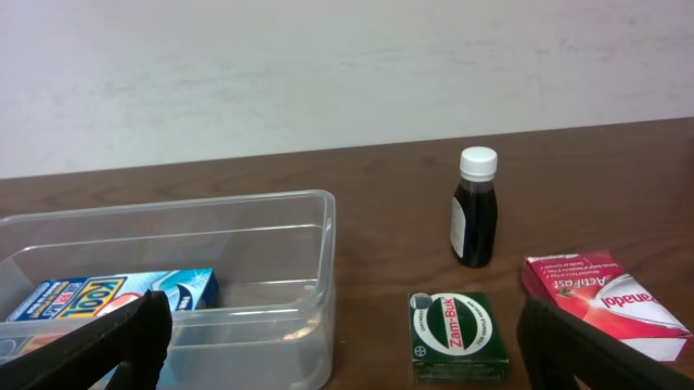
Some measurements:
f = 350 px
Q: To blur out the white cap at column 478, row 156 for privacy, which half of the image can stay sharp, right or left?
A: left
Q: After mirroring the image top-to-bottom, is the green Zam-Buk box at column 459, row 352 on the right or left side?
A: right
